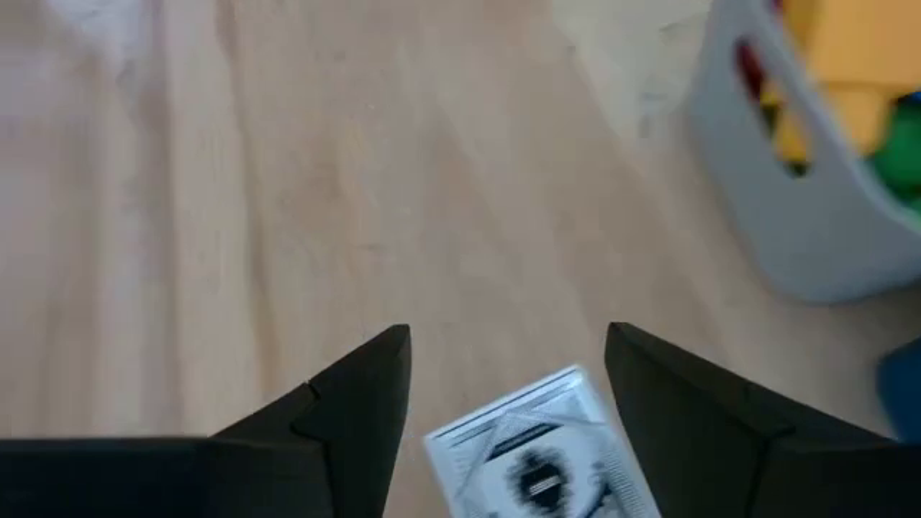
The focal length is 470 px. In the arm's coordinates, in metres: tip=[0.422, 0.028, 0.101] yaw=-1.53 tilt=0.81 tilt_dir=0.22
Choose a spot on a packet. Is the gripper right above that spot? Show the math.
Packet: pixel (540, 453)
Spot straight below the gripper: (527, 393)
Gap right in the image ≈ 0.004 m
Gap up in the image ≈ -0.021 m
Image right, in the arm's axes = (cos(yaw), sin(yaw)) = (cos(-1.53), sin(-1.53)) = (0.041, -0.999)
Image up, in the arm's axes = (-sin(yaw), cos(yaw)) = (0.999, 0.041)
Move = gap right × image right + gap up × image up = 0.004 × (0.041, -0.999) + (-0.021) × (0.999, 0.041) = (-0.021, -0.005) m
Target = tip + move = (0.422, 0.028) + (-0.021, -0.005) = (0.401, 0.023) m
Distance to move = √((-0.021)² + (-0.005)²) = 0.022 m
Lined up (within 0.02 m)? 0.022 ≥ 0.02, so no
